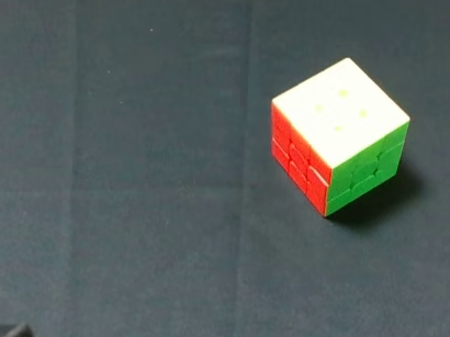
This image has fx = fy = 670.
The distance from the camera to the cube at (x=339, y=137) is 0.361 m.
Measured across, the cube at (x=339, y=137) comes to 0.077 m.
